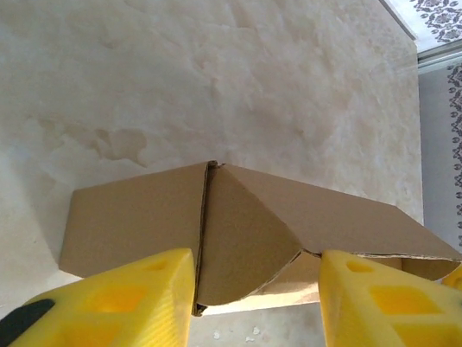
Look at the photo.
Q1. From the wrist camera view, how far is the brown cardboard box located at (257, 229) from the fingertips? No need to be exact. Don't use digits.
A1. Two centimetres.

